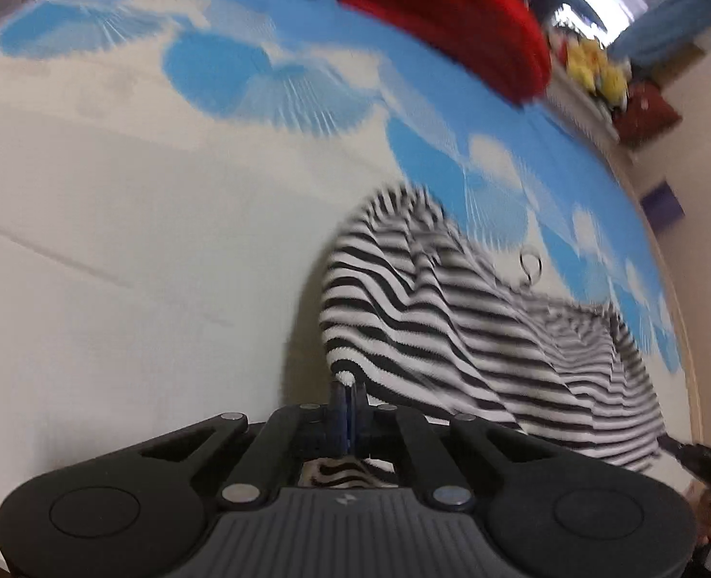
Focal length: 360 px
Operator: What's the straight distance from point <242, 356> over to point <553, 81> in cm?
Robot: 157.8 centimetres.
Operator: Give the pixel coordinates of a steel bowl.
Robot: Not in frame.
Operator: Distance of point <430, 122> from the lens in cm?
Robot: 51.0 centimetres.
